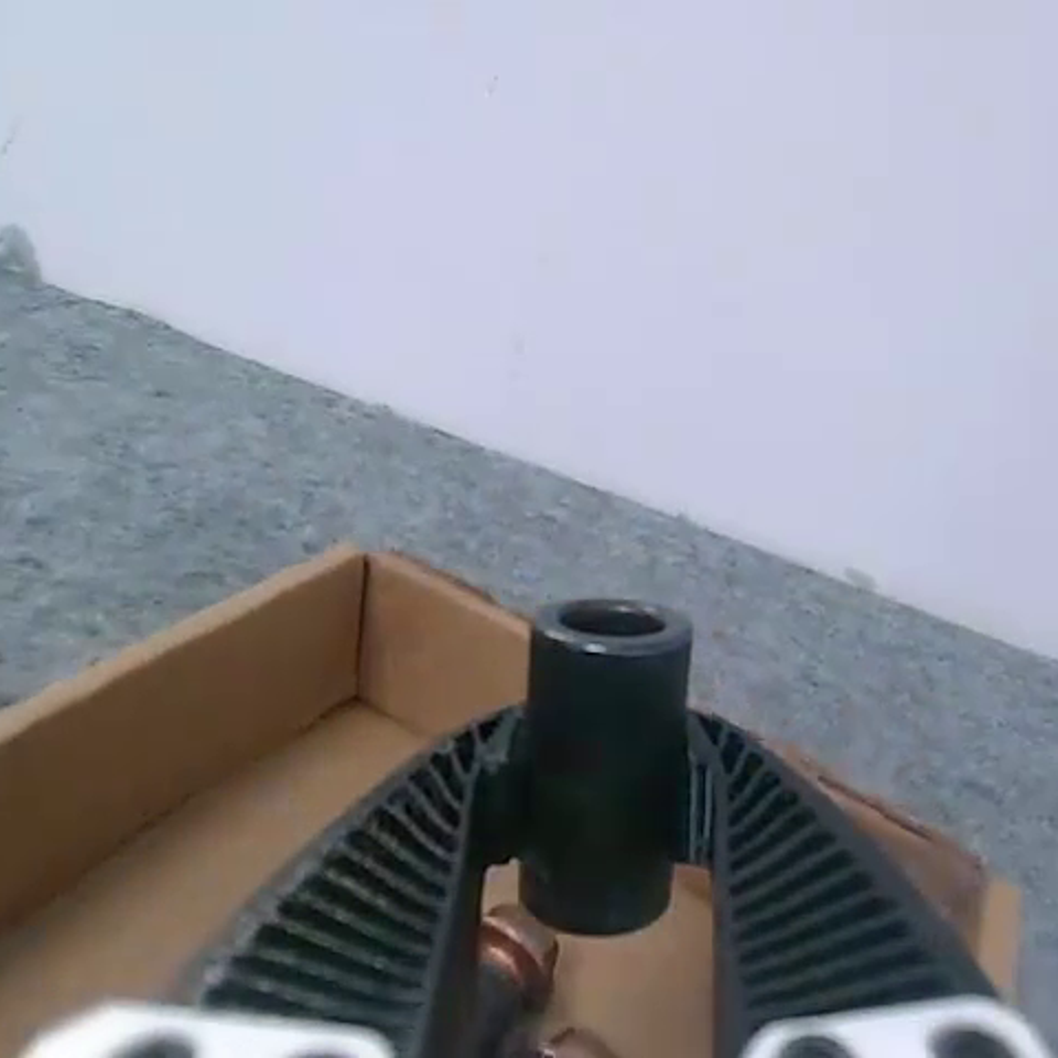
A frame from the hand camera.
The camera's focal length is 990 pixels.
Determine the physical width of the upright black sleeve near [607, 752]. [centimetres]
2 cm
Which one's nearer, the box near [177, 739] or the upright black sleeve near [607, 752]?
The upright black sleeve
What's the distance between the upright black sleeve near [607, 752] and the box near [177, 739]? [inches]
4 in
